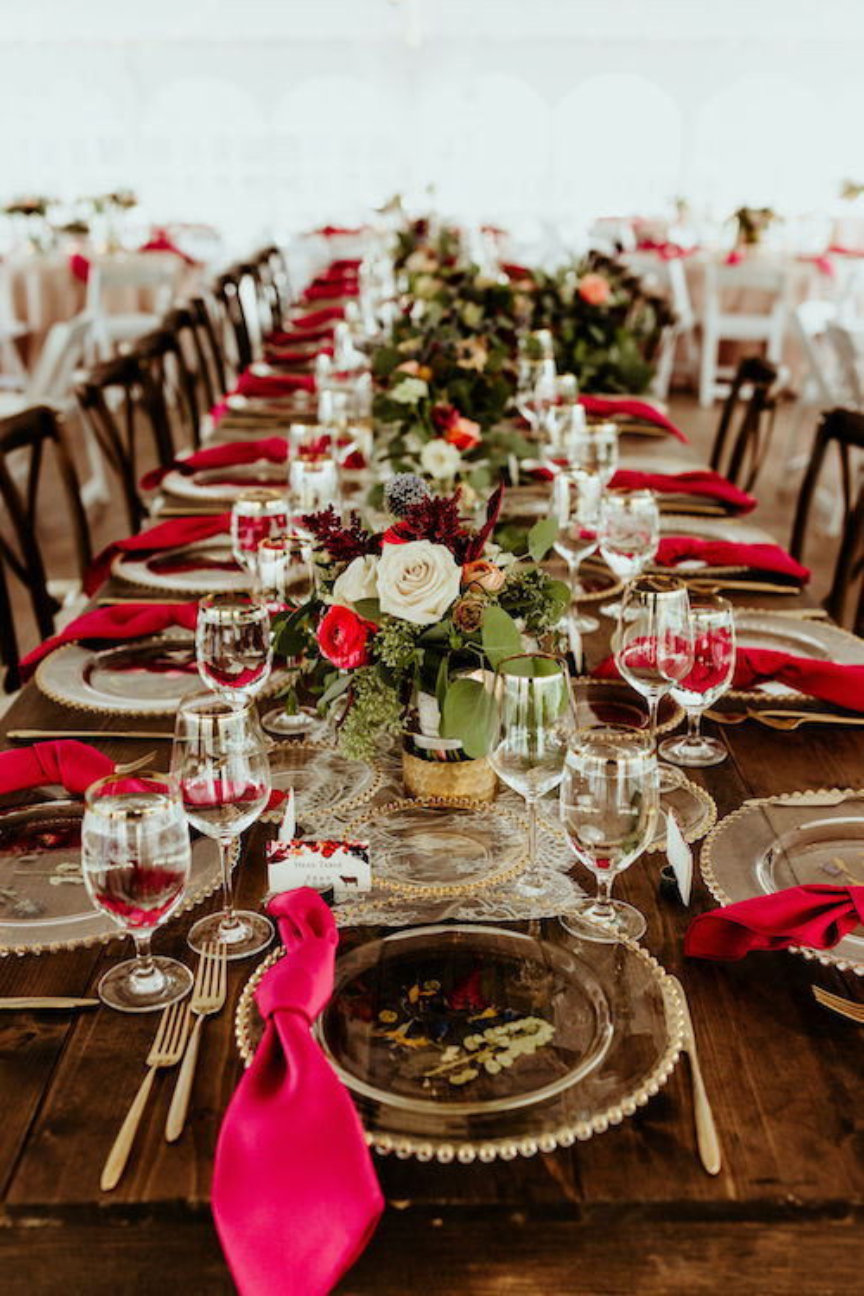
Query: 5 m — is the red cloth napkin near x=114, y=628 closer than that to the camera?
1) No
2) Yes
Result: 2
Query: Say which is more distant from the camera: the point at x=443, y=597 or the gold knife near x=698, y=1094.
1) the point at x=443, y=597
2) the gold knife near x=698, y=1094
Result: 1
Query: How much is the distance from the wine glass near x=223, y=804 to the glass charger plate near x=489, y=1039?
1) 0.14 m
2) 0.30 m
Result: 2
